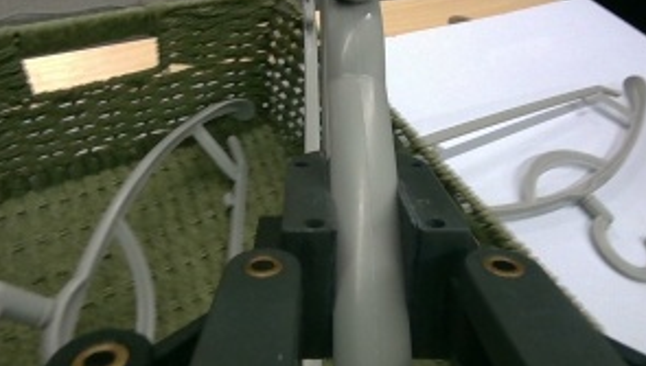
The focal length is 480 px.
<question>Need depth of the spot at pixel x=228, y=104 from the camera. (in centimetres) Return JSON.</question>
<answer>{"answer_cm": 36.8}</answer>
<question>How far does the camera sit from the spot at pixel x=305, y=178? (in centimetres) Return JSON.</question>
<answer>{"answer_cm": 9.8}</answer>
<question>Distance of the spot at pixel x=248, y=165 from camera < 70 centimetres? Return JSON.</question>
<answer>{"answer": true}</answer>
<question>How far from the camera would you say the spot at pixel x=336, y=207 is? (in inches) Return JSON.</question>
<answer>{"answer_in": 3.6}</answer>
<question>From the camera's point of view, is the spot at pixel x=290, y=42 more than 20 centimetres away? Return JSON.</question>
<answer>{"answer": true}</answer>
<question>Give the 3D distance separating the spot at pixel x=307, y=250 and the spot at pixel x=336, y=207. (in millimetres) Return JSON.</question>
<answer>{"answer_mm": 15}</answer>
